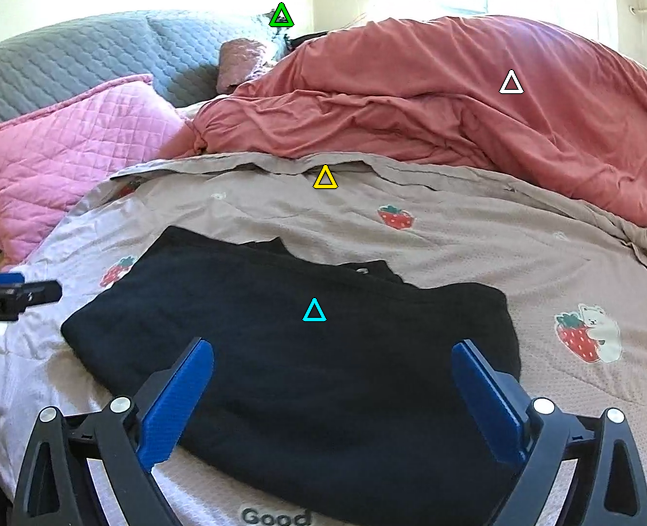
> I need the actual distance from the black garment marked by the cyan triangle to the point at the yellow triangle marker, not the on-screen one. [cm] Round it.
About 34 cm
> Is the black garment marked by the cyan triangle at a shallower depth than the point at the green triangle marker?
Yep
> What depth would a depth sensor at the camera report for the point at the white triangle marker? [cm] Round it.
About 43 cm
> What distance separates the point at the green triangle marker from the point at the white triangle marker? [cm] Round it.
About 180 cm
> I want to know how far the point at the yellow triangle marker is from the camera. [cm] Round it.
About 54 cm
